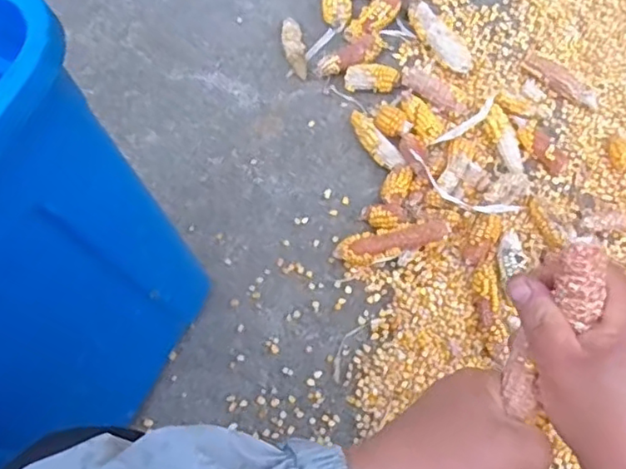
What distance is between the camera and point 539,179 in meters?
0.794

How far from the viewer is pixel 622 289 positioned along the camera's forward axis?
0.295 meters

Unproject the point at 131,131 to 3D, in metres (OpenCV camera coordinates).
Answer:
(-0.242, -0.139, 0.903)

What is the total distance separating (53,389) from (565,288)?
0.447 meters

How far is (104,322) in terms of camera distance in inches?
22.97

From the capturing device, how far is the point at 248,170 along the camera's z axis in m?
0.863

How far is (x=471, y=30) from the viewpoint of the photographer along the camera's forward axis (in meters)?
0.915

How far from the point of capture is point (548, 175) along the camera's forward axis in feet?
2.613

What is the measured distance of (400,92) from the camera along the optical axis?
2.830 ft

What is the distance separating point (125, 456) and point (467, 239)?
557 millimetres

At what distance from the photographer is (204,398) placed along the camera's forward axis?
0.740m

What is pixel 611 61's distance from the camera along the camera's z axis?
858 millimetres

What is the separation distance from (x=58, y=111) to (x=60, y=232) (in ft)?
0.293

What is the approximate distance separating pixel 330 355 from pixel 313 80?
0.404m

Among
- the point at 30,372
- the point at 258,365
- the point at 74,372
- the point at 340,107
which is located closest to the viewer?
the point at 30,372

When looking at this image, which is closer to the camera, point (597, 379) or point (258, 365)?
point (597, 379)

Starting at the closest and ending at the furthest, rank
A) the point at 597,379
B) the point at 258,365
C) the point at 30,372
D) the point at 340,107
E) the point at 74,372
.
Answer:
the point at 597,379, the point at 30,372, the point at 74,372, the point at 258,365, the point at 340,107

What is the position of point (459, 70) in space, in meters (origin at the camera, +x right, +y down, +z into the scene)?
(0.209, -0.228, 0.848)

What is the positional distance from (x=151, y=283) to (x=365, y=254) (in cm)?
26.1

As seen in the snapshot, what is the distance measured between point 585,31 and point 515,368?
0.738m

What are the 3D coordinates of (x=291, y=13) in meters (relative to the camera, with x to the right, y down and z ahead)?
(-0.024, -0.335, 0.971)
